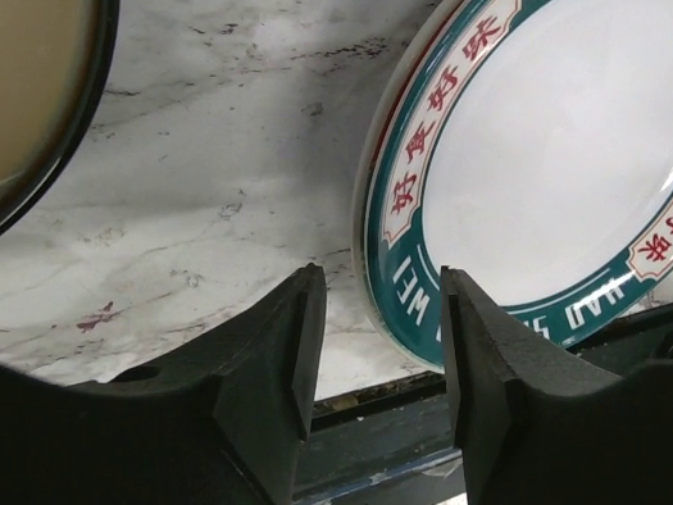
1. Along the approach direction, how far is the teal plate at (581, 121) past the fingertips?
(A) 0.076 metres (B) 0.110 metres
(A)
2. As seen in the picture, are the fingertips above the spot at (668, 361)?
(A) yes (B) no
(A)
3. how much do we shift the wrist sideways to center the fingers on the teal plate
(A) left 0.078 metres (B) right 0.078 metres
(B)
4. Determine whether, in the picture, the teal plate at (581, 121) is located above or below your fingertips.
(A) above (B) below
(A)
